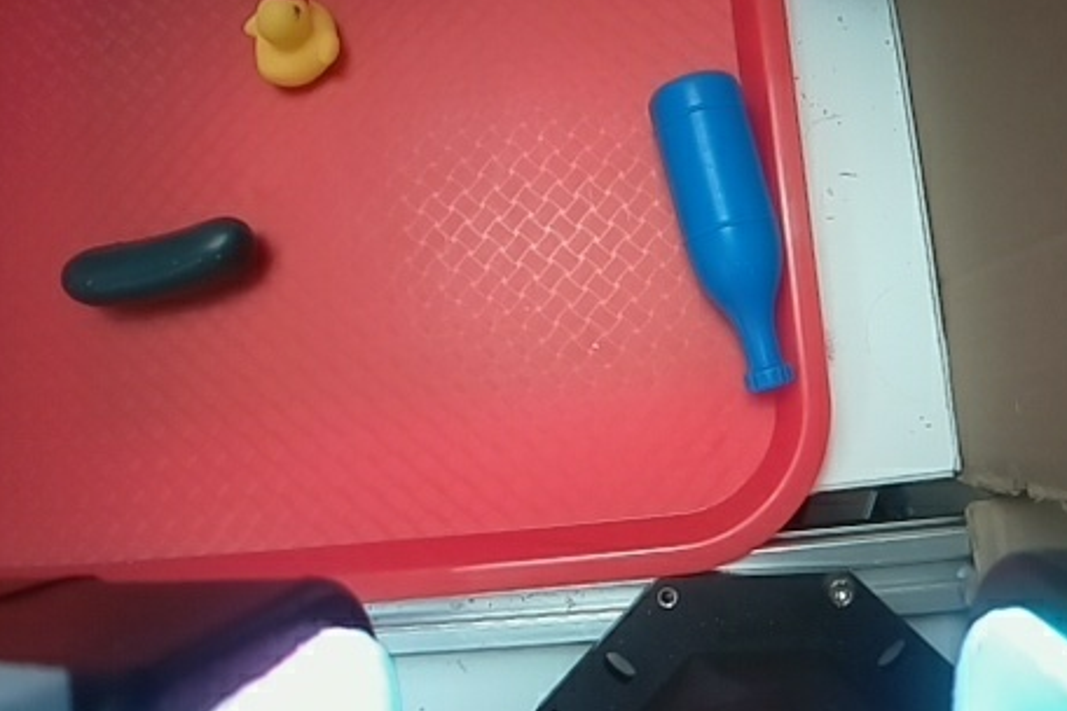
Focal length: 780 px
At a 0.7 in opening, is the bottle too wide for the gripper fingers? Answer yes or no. yes
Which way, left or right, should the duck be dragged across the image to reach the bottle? right
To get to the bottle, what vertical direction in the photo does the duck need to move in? down
